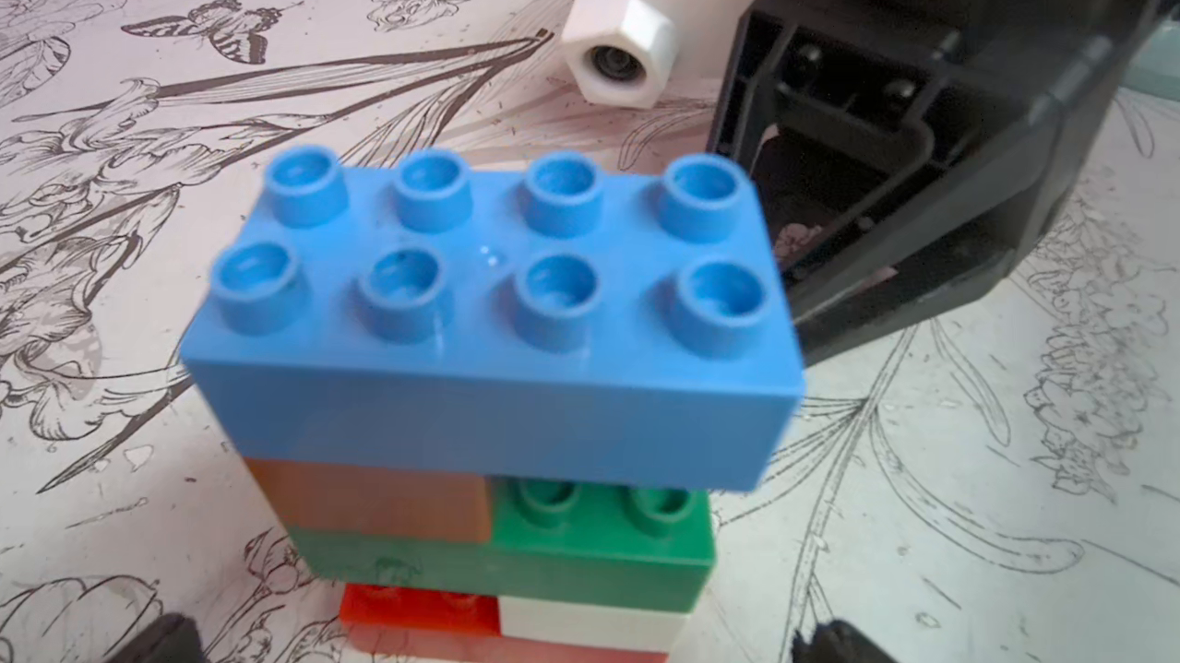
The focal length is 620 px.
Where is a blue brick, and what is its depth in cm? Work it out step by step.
Pixel: (446, 318)
Edges: (198, 312), (789, 323)
Apparent span = √((789 − 198)² + (323 − 312)²) = 591 px
Physical span ≈ 6.3 cm
Distance from the camera = focal length × physical span ÷ apparent span = 620 × 6.3 ÷ 591 = 6.6 cm
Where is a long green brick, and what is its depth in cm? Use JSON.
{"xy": [593, 545], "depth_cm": 8.9}
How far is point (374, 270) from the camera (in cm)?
6.5
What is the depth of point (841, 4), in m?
0.138
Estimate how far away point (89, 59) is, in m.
0.316
